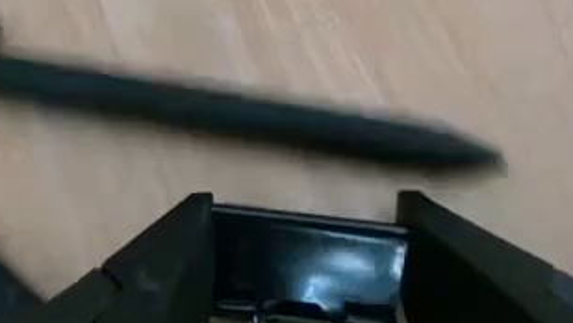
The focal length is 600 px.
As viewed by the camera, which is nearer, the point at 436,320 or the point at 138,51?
the point at 436,320

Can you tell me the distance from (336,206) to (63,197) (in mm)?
48

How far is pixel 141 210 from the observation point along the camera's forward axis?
105 millimetres

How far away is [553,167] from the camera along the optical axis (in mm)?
111

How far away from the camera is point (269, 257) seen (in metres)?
0.099

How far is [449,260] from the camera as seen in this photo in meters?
0.084

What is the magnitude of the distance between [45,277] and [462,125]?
0.256 ft

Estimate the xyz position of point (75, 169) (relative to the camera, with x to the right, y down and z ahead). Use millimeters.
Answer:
(-38, 1, 106)

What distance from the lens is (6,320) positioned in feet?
0.306

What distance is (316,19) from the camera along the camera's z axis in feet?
0.380

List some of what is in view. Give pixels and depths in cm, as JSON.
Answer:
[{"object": "small black binder clip", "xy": [308, 264], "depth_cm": 9.9}]

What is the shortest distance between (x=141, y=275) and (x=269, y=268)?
0.031 meters

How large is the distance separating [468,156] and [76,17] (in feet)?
0.255

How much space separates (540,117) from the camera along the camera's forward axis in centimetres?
11.3

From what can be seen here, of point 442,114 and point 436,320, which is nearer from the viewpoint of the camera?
point 436,320

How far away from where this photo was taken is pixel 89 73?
106mm

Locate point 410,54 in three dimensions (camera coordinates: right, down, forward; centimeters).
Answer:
(2.3, -2.0, 11.5)
